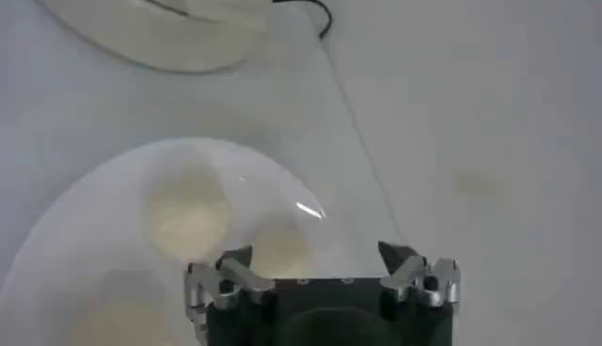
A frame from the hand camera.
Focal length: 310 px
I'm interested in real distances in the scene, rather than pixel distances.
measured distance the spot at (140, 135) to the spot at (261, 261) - 7 inches
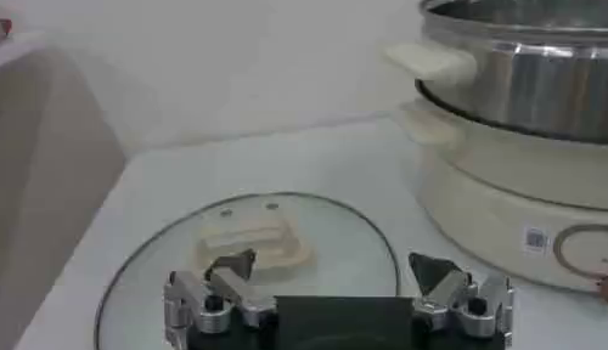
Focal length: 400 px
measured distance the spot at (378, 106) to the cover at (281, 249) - 15 inches
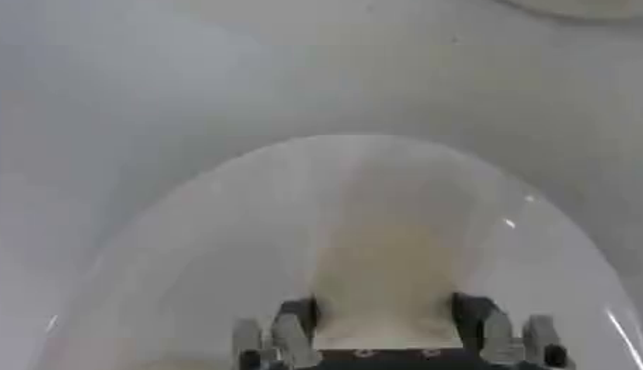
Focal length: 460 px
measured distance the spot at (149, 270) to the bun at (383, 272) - 4 inches
